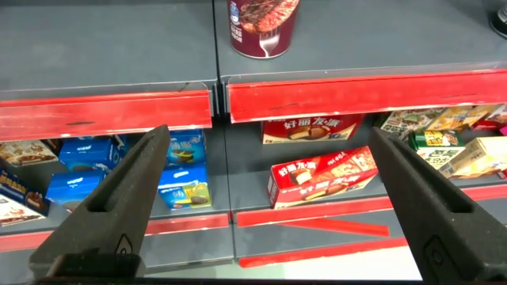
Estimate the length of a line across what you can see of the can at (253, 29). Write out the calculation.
Physical size ≈ 5.8 cm
Opposite edges: (230, 29), (292, 29)
Size in the image = 292 − 230 = 62 px
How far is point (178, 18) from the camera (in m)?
0.304
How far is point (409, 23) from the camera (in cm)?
29.2
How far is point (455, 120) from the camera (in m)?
0.598
